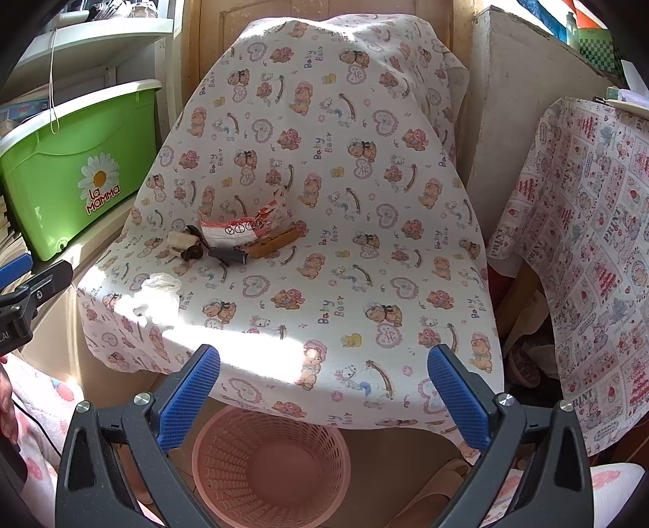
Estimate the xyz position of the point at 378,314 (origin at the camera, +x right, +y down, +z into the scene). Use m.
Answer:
(0.054, 0.041, 0.244)

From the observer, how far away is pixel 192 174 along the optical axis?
1.107ft

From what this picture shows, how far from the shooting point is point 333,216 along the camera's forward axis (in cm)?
34.9

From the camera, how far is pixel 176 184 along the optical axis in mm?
338

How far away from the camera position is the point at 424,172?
0.297m

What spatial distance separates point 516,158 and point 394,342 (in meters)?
0.444

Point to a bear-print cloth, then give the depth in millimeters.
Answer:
(364, 211), 343 millimeters

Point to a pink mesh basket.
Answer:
[270, 467]

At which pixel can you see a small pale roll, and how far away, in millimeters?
[181,241], 301 millimeters

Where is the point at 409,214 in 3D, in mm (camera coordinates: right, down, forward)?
(123, -86, 340)

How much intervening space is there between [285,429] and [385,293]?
1.225ft

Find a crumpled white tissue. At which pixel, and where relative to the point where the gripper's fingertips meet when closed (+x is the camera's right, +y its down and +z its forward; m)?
(159, 287), offset (-0.195, -0.020, 0.117)

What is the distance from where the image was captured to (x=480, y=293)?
26.9 centimetres

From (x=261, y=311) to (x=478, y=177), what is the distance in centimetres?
46.5

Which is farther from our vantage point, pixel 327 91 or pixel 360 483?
pixel 360 483

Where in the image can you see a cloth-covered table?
[588, 243]

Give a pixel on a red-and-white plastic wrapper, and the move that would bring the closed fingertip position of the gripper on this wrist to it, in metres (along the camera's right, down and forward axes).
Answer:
[244,227], offset (-0.094, -0.090, 0.146)

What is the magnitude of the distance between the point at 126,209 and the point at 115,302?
0.955ft

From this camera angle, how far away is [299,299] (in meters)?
0.257

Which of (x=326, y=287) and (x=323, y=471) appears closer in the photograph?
(x=326, y=287)

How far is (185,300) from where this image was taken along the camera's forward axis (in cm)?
24.8

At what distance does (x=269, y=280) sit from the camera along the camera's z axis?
27.8 cm
